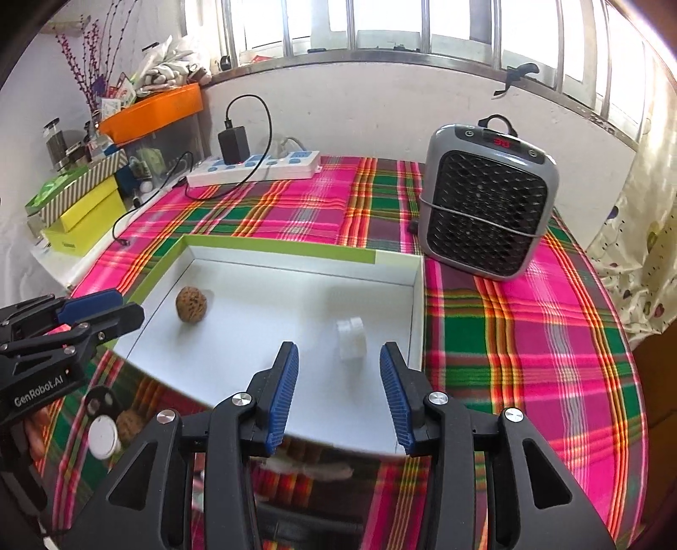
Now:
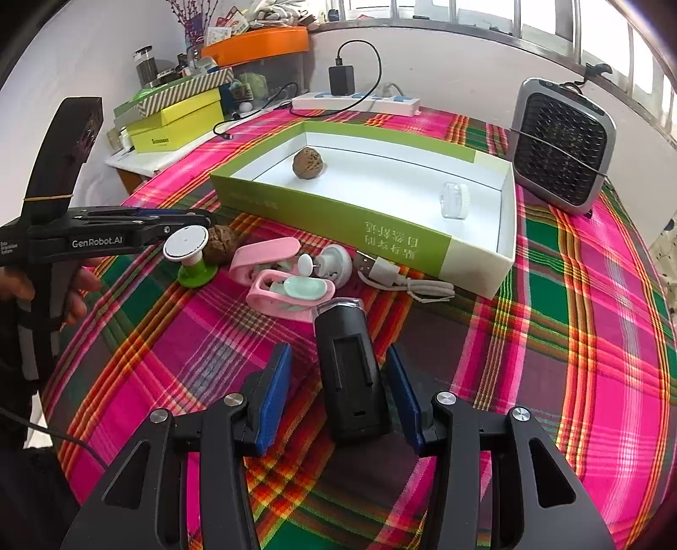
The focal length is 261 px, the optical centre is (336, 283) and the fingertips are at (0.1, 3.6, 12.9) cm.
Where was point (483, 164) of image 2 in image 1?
[387, 264]
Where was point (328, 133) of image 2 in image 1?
[213, 246]
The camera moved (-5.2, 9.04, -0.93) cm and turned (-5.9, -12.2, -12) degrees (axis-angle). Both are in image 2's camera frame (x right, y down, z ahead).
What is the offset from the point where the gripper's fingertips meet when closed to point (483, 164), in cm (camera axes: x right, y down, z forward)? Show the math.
In image 1: (387, 264)
Lens distortion: too large to triangulate
Depth by eye ≈ 19.9 cm
Right of the camera ≈ 13.8 cm
Down from the camera ≈ -11.2 cm
Offset = (right, down, depth) − fingertips = (13.8, -11.2, 19.9) − (0.1, 3.6, 12.9) = (13.7, -14.8, 7.0) cm
Would the fingertips close on that exact spot? no
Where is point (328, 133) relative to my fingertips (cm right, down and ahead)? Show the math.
In image 1: (213, 246)
Lens distortion: too large to triangulate
Depth by eye ≈ 26.7 cm
Right of the camera ≈ -0.9 cm
Down from the camera ≈ -17.5 cm
Offset = (right, down, depth) − fingertips = (-0.9, -17.5, 26.7) − (0.1, 3.6, 12.9) = (-1.0, -21.1, 13.8) cm
Would the fingertips close on that exact spot? no
